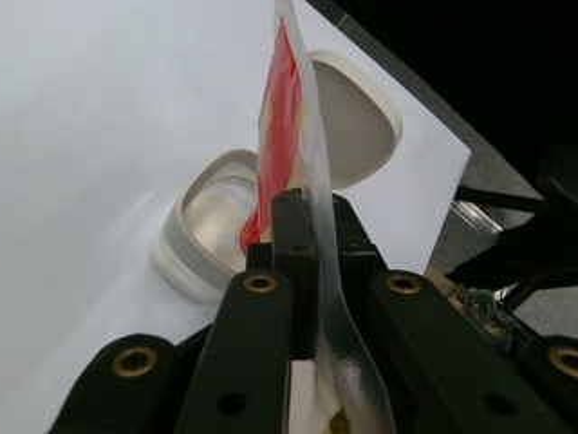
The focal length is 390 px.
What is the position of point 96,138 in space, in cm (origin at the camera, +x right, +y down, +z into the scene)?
(-15.4, -6.3, 30.4)

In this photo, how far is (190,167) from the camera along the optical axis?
0.333 metres

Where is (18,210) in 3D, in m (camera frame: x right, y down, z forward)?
(-0.190, -0.004, 0.264)

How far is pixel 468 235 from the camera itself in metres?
1.455

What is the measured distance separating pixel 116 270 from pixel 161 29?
23.0 centimetres

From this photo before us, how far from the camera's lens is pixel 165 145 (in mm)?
329

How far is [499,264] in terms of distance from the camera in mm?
564

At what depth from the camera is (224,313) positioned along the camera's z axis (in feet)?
0.220

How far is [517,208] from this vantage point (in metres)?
1.377

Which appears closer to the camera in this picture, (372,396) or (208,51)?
(372,396)

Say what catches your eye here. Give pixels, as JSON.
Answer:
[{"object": "small clear container", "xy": [214, 212]}]

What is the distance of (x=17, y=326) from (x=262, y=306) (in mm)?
250

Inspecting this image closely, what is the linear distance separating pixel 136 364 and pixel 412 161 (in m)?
0.438

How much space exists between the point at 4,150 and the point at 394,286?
0.305 metres

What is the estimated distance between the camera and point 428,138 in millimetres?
480

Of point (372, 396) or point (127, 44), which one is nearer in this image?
point (372, 396)

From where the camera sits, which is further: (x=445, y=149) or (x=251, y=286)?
(x=445, y=149)

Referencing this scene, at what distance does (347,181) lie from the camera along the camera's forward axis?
236 millimetres
